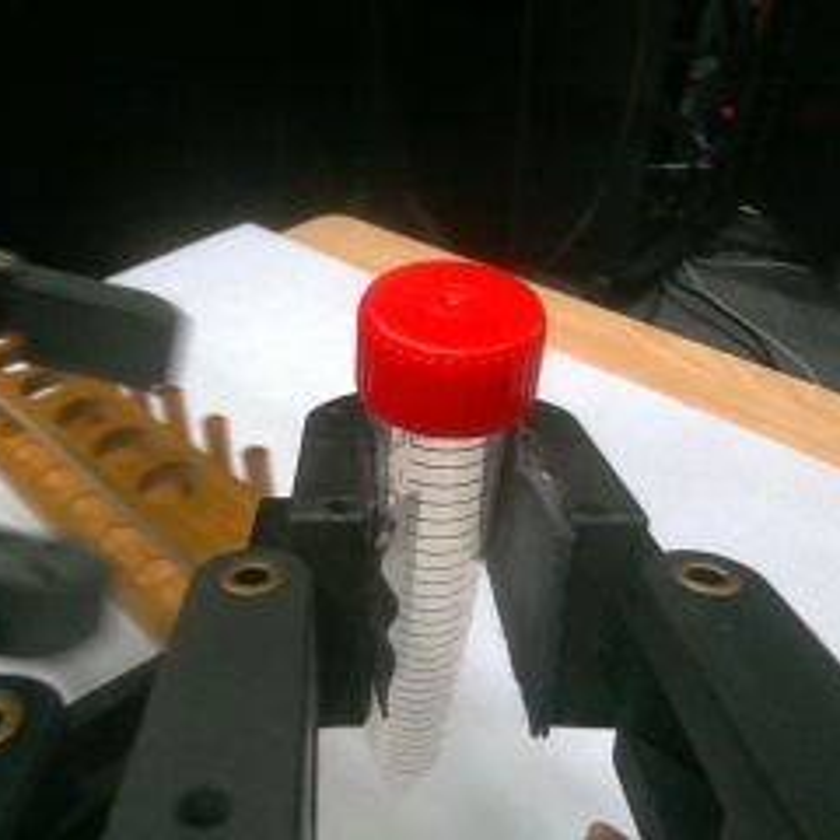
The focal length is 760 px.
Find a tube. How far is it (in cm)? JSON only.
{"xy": [432, 593], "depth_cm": 9.3}
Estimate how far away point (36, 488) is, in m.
0.368
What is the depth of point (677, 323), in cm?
168.0
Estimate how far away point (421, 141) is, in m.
1.613
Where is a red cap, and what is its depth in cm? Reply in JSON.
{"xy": [453, 348], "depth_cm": 7.3}
